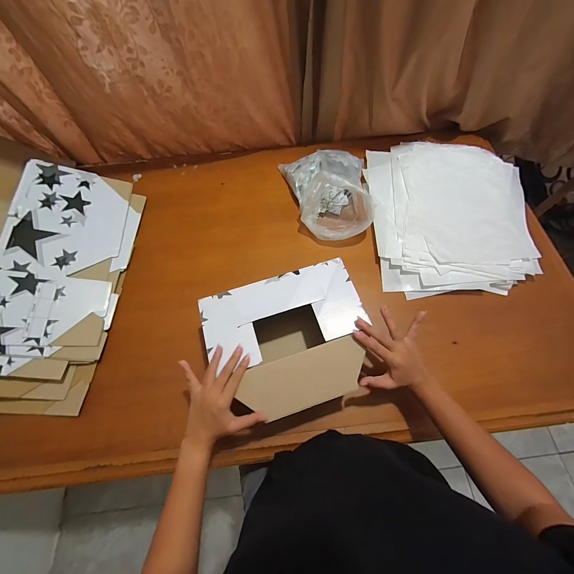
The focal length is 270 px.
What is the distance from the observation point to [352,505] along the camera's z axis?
43.1 cm

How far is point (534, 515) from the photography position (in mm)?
300

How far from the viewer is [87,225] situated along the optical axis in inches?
23.96

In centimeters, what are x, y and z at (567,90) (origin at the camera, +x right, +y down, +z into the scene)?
(69.1, -48.4, 65.9)

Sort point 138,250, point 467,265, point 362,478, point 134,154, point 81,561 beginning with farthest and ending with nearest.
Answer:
point 81,561
point 134,154
point 138,250
point 467,265
point 362,478

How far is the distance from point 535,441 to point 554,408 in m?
0.881

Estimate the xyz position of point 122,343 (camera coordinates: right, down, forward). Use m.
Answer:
(-0.344, 0.119, 0.558)

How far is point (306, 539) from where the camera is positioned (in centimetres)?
41.3

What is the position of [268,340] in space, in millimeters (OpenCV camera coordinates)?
(-37, 107, 534)

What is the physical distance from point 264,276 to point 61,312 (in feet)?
1.354

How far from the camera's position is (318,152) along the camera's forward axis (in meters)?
0.681

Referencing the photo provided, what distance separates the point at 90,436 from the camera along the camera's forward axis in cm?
48.4

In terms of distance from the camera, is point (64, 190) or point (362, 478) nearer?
point (362, 478)

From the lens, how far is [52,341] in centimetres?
51.5

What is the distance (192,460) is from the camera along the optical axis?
14.64 inches

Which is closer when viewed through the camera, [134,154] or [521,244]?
[521,244]

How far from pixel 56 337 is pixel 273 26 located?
75.3 centimetres

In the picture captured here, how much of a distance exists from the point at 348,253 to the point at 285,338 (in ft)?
0.824

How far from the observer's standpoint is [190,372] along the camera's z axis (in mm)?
414

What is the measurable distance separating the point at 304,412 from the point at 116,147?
825 mm

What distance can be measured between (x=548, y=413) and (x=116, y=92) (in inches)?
41.64

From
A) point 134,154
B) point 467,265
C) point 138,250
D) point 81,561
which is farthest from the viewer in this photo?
point 81,561
